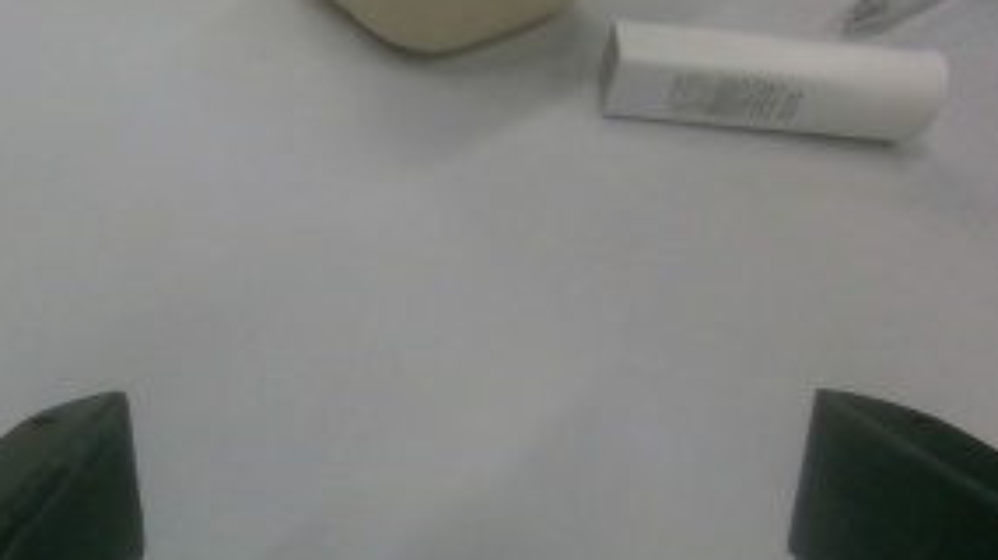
<question>Please tell me how long the white cylinder located at column 688, row 75 is. [mm]</question>
<answer>Around 92 millimeters, longest side.</answer>
<question>Give the 3D distance separating the white cylinder located at column 688, row 75 and the beige square cup located at column 435, row 1. [mm]</question>
<answer>Estimated: 70 millimeters.</answer>
<question>How wide is the white cylinder located at column 688, row 75 from the gripper's point of view (mm)?</question>
<answer>23 millimeters</answer>
